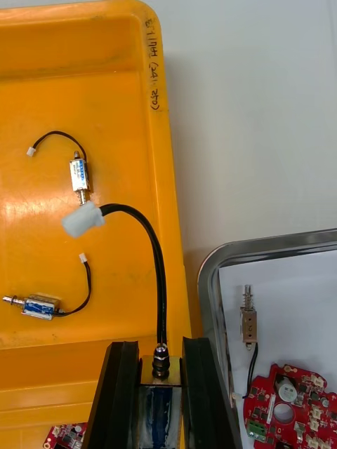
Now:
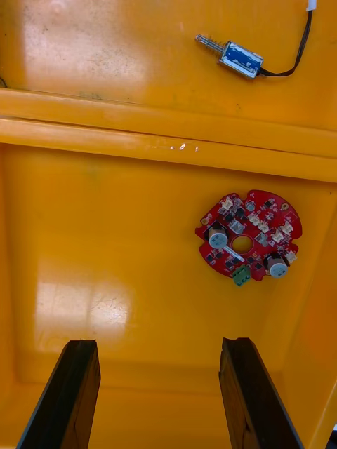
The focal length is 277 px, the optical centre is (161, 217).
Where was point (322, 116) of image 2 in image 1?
[126, 327]
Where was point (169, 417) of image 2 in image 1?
out of view
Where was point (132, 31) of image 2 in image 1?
out of view
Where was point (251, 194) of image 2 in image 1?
hidden
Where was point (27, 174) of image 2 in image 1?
out of view
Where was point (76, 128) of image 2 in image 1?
out of view
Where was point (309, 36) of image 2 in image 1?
[93, 274]
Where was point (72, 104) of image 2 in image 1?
out of view
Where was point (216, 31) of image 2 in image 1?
[22, 287]
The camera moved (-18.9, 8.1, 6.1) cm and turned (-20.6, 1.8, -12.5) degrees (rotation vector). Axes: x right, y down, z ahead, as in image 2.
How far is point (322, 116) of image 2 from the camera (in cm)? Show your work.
Same point in image 1: (126, 327)
Lens distortion: small
With the camera's turn undone = (126, 327) rotated by (20.6, -1.8, 12.5) degrees = (109, 213)
Shift in x = 109 - 322 = -213 px
Pixels from centre = 109 - 161 = -52 px
Depth = (focal length * move right - pixels from centre * move ahead) / shift = (277 * (-18.9) - (-52) * 6.1) / (-213) = (-5235.3 - (-317.2)) / (-213) = -4918.1 / (-213) = 23.1 cm
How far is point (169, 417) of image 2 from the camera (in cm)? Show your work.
Same point in image 1: out of view, so can't triangulate
Depth ~ 29.8 cm
